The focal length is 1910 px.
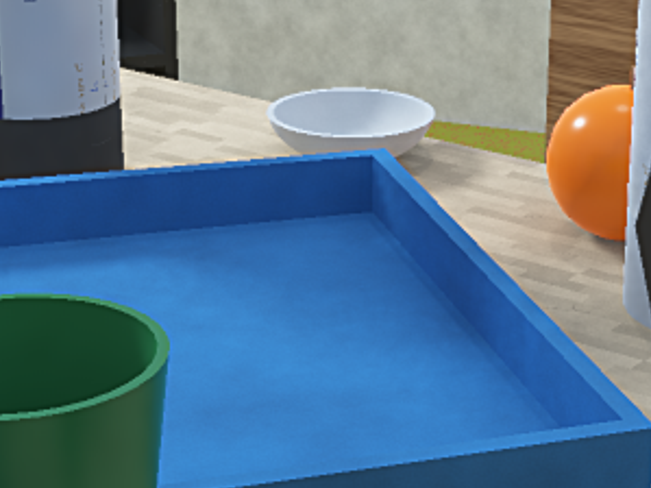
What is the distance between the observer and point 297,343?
2.329ft

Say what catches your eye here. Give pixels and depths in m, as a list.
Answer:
- tray (264, 349): 0.705 m
- cup (35, 484): 0.451 m
- bowl (349, 118): 0.951 m

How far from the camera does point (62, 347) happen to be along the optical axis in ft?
1.681

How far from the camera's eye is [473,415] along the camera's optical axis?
2.138ft

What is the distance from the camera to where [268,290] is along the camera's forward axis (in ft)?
2.485

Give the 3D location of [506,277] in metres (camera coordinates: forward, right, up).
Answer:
(0.699, 0.066, -0.012)

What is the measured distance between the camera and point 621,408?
595 millimetres

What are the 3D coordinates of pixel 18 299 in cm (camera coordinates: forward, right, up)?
(51.0, -8.0, -1.5)

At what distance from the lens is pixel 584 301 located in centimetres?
75.3

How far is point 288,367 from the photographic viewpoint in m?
0.690

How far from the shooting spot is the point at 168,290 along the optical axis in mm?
758
